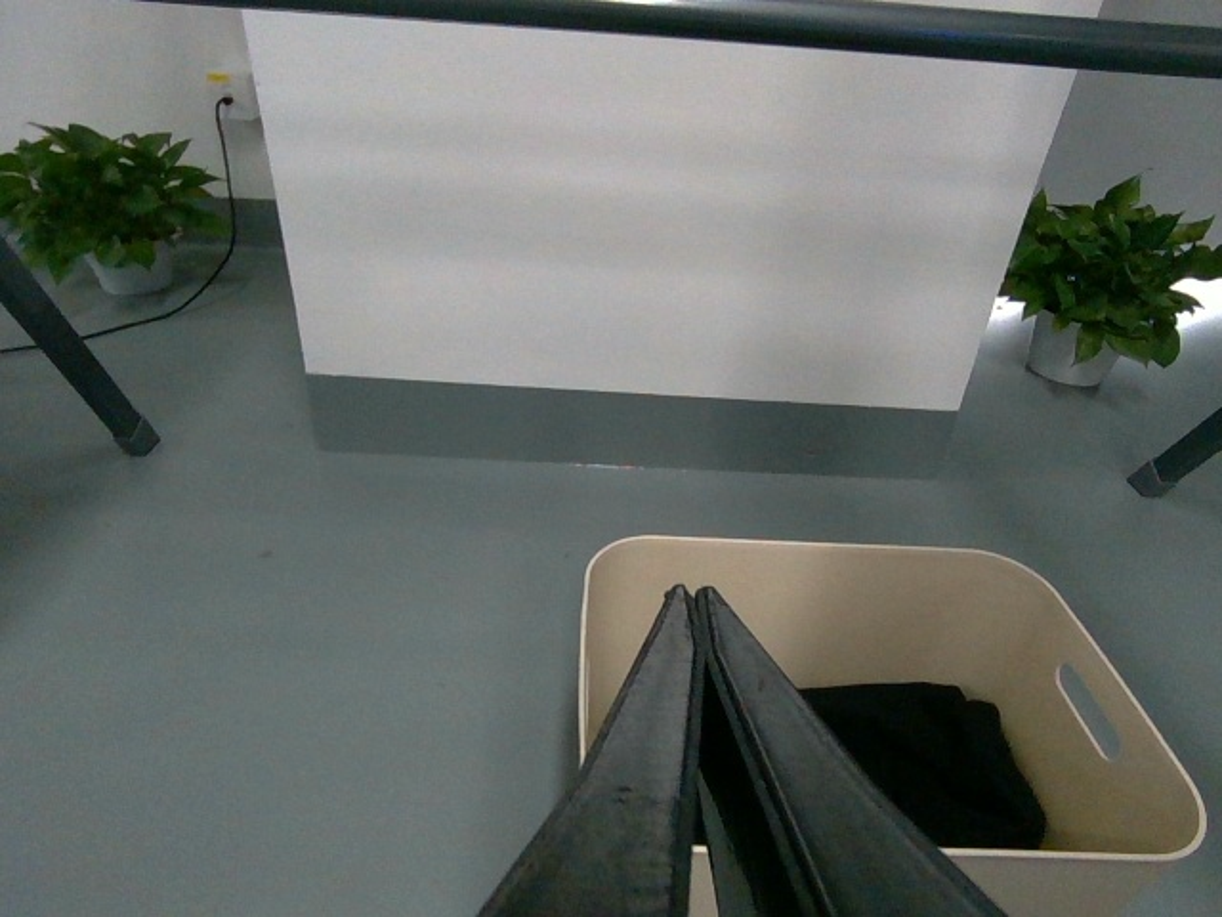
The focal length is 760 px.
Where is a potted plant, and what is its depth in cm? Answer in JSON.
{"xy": [86, 195], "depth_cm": 135.5}
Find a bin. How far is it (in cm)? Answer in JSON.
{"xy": [842, 612], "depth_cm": 63.3}
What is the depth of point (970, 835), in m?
0.568
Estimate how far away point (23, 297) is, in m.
0.845
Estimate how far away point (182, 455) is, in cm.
106.1
